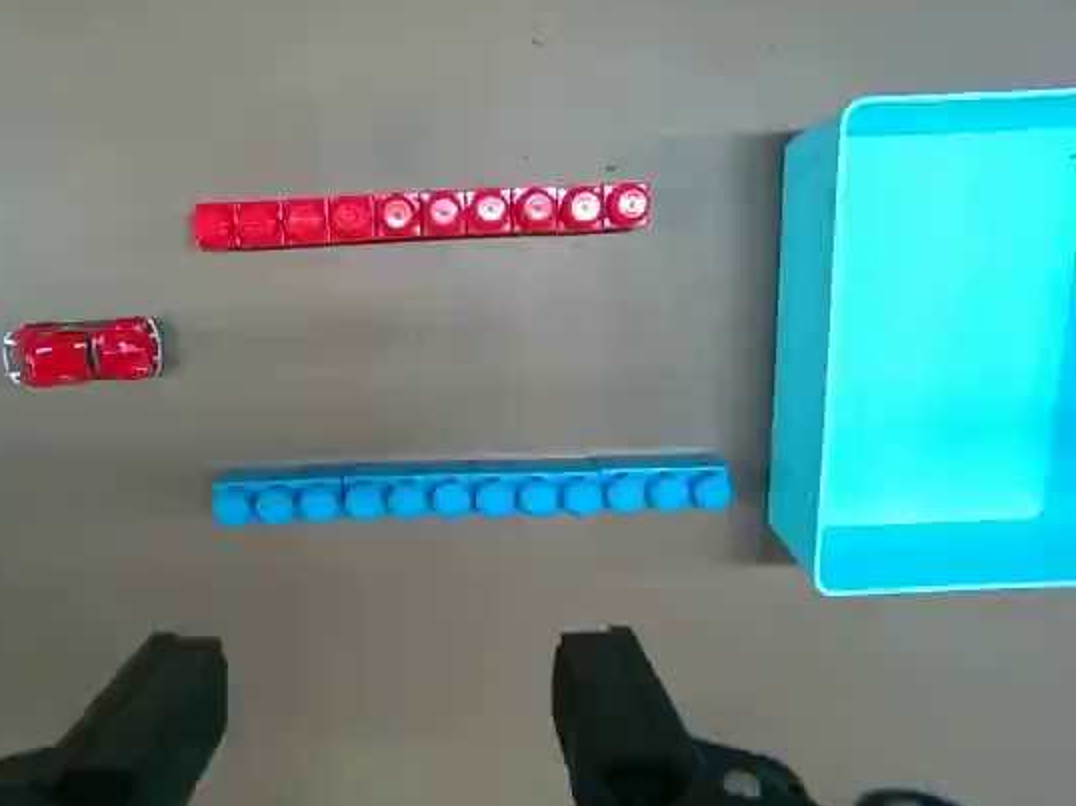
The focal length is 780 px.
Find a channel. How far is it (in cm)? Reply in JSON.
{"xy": [457, 353], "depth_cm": 58.4}
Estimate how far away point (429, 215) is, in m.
0.52
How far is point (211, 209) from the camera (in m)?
0.52
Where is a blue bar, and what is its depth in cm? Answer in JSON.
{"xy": [469, 495], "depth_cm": 56.7}
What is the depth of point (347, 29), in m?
0.54
